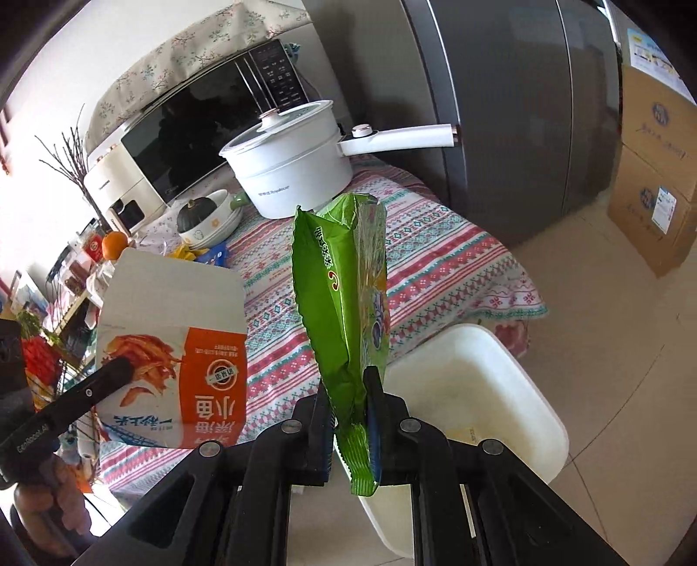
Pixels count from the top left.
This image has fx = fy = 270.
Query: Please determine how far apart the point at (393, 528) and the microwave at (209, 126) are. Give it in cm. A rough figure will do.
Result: approx. 80 cm
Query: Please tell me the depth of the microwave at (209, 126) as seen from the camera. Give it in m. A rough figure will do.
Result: approx. 0.46 m
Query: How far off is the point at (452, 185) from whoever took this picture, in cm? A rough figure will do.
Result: approx. 49 cm
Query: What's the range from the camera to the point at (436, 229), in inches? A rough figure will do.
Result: approx. 14 in
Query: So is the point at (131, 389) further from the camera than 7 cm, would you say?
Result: yes
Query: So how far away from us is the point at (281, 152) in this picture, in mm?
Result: approx. 364 mm
